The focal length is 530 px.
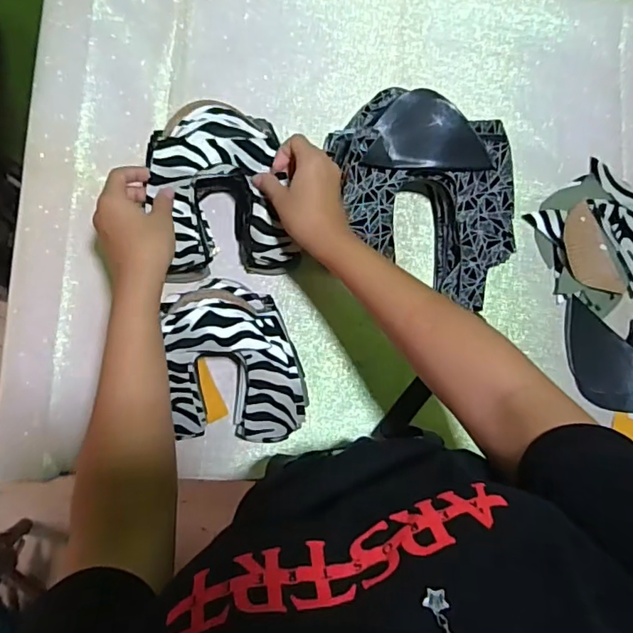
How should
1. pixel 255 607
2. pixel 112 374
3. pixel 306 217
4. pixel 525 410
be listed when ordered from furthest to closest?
pixel 306 217 → pixel 112 374 → pixel 525 410 → pixel 255 607

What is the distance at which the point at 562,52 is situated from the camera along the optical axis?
24.89 inches

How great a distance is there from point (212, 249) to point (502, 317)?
33.4 cm

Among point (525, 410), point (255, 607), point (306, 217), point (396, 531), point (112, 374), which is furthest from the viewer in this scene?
point (306, 217)

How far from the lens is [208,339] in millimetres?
508

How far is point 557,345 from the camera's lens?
23.21 inches

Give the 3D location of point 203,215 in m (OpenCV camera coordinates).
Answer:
(-0.123, -0.109, 0.575)

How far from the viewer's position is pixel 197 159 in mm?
512

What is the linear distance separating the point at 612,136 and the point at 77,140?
62.1cm

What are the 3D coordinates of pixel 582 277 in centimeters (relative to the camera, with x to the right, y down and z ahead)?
(29.7, -4.4, 59.0)

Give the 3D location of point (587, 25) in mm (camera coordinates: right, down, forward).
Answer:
(323, -348, 631)

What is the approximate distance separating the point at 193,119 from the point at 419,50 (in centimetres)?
29.4

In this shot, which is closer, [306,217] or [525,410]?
[525,410]

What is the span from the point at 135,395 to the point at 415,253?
13.65 inches

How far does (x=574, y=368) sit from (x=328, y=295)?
11.13 inches

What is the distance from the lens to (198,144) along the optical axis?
0.511m

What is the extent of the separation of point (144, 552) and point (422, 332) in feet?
0.818

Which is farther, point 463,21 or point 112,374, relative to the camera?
point 463,21

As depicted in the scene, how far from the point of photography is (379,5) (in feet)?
2.064

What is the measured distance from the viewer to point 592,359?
0.578 metres

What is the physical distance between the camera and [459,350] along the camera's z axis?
0.379 m

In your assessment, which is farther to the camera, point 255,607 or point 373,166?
point 373,166

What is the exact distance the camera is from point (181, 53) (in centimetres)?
61.8
